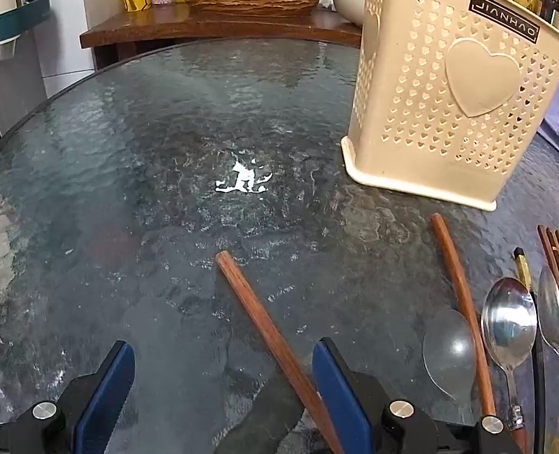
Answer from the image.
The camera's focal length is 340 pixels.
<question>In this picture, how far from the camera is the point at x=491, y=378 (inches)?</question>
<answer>5.4 inches from the camera.</answer>
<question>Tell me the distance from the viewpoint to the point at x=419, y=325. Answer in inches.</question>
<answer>6.2 inches.</answer>
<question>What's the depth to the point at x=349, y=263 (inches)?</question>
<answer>Maybe 7.1 inches.</answer>
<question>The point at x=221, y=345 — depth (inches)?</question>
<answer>5.4 inches or so.</answer>
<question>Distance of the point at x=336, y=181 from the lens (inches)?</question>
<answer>Depth: 9.1 inches.</answer>
